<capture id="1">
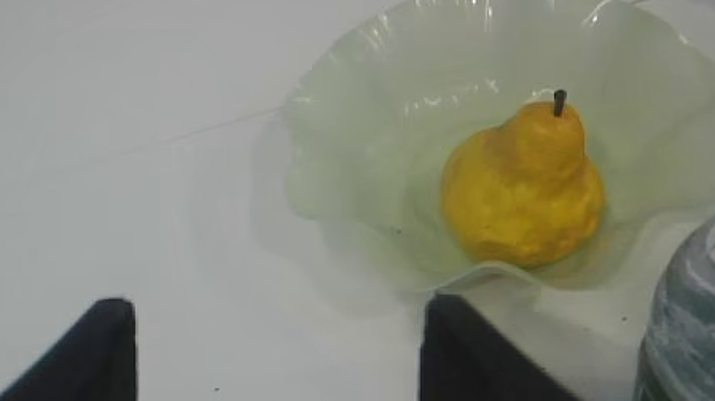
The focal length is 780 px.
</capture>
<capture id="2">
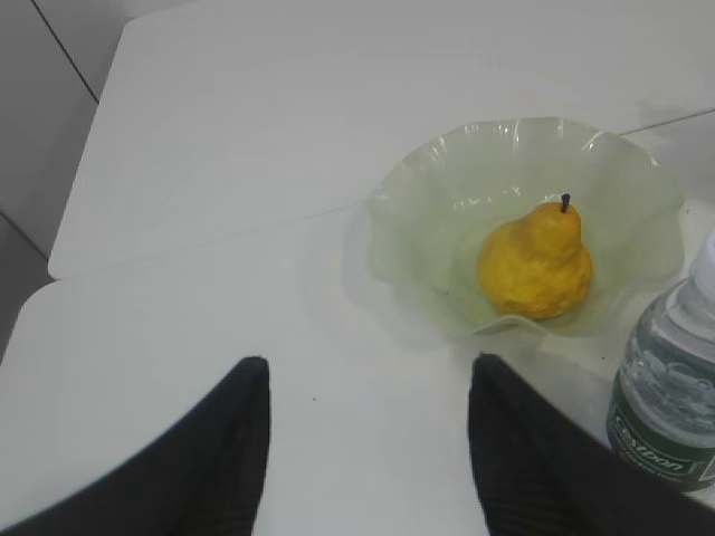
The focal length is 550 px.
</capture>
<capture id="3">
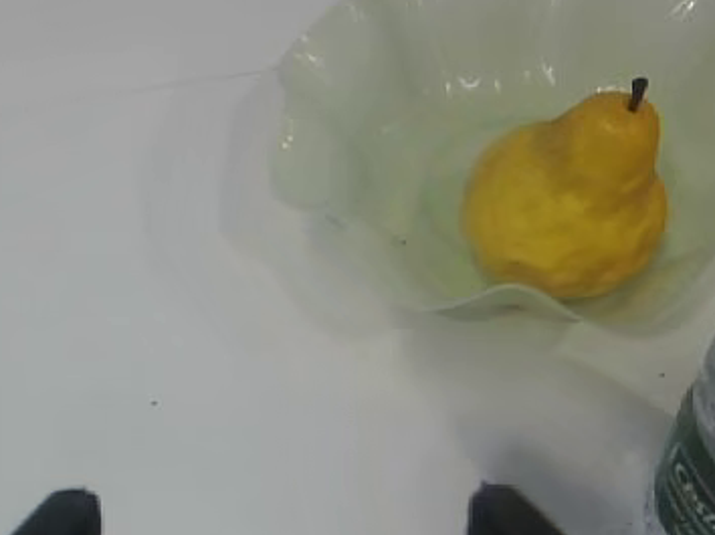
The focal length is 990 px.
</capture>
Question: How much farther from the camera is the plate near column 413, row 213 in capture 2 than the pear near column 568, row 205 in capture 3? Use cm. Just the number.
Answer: 9.6

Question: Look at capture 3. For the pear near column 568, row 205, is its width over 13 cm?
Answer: no

